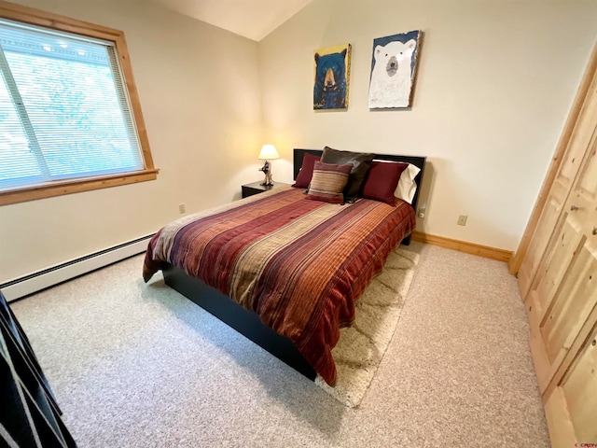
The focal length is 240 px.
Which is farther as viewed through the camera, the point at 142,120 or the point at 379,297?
the point at 142,120

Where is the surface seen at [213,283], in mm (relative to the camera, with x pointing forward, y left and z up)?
(1487, 519, -360)

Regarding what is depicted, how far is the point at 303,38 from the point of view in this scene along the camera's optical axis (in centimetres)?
286

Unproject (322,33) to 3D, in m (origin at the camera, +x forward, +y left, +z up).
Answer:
(2.71, -0.26, 2.12)

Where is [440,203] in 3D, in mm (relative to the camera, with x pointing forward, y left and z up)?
(2572, -1496, 221)

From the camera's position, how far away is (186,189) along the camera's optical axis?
115 inches

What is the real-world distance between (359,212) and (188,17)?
8.65 ft

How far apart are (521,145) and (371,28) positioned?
69.4 inches

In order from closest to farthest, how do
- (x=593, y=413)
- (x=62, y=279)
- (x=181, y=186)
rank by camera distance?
1. (x=593, y=413)
2. (x=62, y=279)
3. (x=181, y=186)

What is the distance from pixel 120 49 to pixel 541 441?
3.75 metres

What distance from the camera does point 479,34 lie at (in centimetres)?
203

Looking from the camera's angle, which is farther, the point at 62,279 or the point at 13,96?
the point at 62,279

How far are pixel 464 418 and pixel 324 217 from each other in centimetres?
134

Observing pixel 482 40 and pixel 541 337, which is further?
pixel 482 40

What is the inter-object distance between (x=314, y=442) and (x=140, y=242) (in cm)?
241

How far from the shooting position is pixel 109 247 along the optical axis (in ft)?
7.72

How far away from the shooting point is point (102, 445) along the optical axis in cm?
106

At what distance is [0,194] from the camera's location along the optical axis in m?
1.75

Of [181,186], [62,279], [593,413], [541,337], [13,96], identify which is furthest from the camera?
[181,186]

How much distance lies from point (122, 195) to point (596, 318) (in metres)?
3.32

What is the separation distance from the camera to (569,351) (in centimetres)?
110

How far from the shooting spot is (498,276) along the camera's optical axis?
2158 mm

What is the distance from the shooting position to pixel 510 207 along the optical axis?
2270 millimetres
